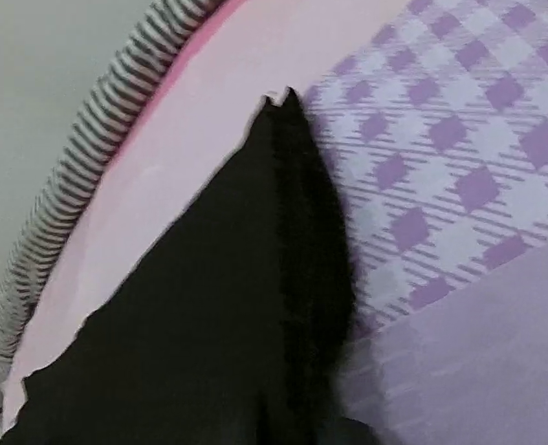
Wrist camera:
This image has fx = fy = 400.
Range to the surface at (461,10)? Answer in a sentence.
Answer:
From the lens, the surface at (461,10) is about 17.3cm away.
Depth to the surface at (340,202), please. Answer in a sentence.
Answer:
Relative to the camera, the surface at (340,202) sits at a depth of 18.1cm.
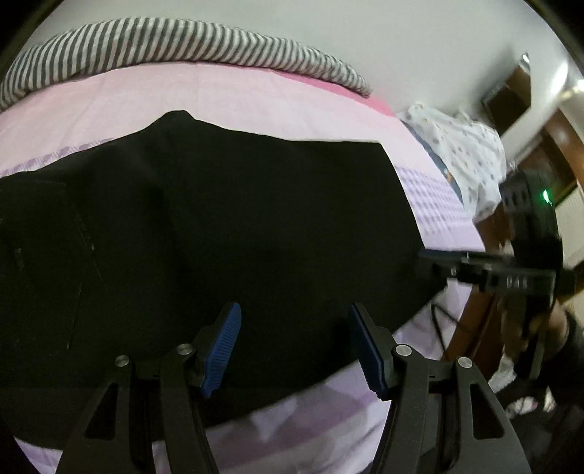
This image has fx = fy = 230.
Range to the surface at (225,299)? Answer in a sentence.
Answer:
From the lens, the surface at (225,299) is about 12.0cm away.
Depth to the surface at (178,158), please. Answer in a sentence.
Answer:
Relative to the camera, the surface at (178,158) sits at a depth of 14.1cm.
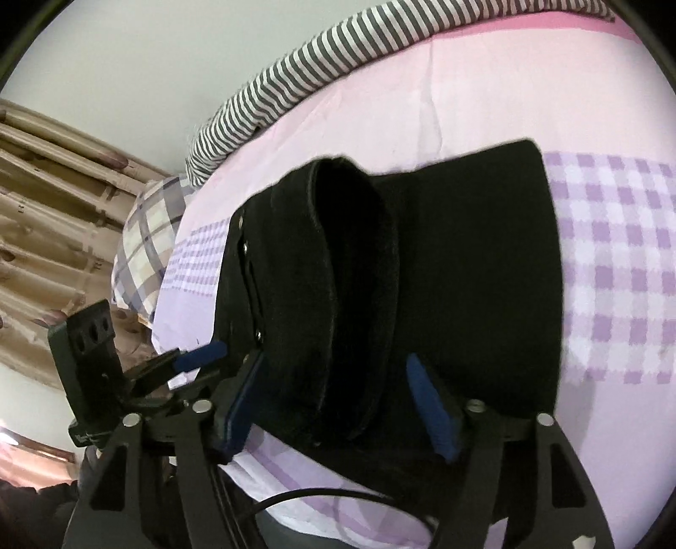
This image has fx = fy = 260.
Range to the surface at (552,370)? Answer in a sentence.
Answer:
From the lens, the surface at (552,370) is about 8.2cm away.
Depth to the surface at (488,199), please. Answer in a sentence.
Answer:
Relative to the camera, the surface at (488,199) sits at a depth of 12.4cm.
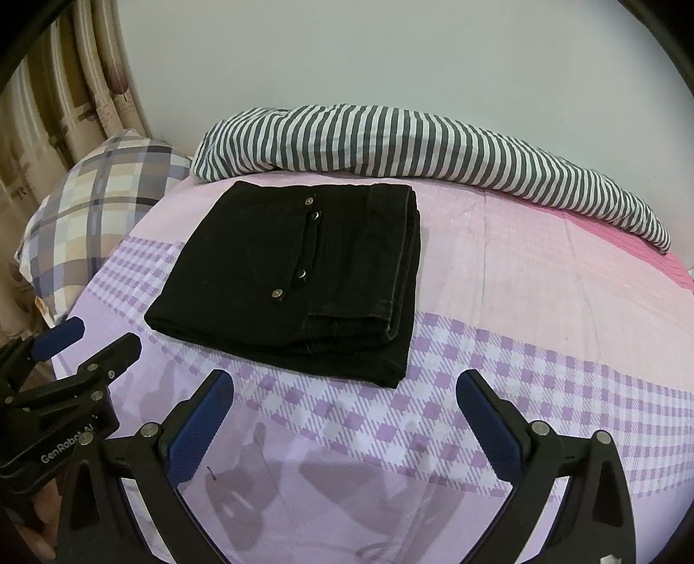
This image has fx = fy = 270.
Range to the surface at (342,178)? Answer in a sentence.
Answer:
From the lens, the surface at (342,178) is about 37.6cm away.
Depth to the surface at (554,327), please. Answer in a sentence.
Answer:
Relative to the camera, the surface at (554,327) sits at a depth of 20.5cm.
